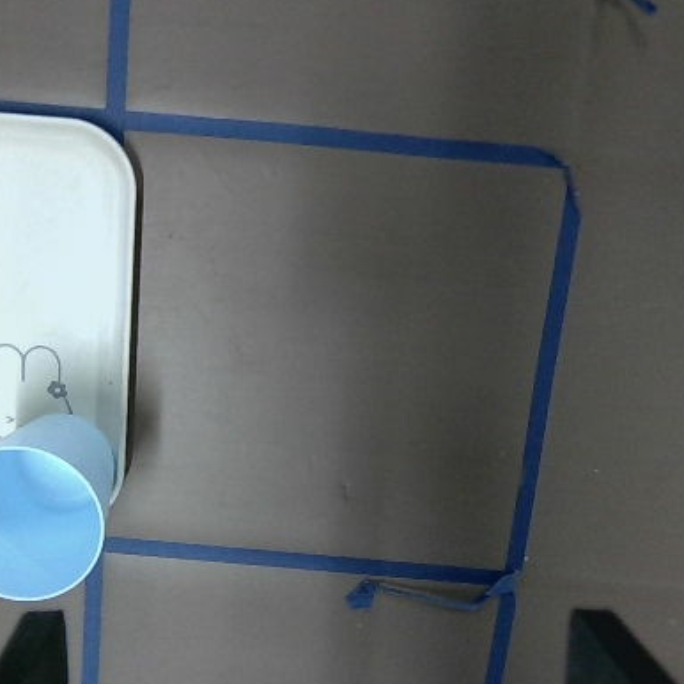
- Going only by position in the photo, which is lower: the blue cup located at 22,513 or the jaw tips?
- In the photo, the jaw tips appear lower than the blue cup located at 22,513.
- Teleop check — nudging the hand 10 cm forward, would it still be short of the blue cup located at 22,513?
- yes
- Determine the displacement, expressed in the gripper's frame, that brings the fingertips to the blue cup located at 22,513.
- It's 14.3 cm left, 7.2 cm down and 27.4 cm forward in the gripper's frame.
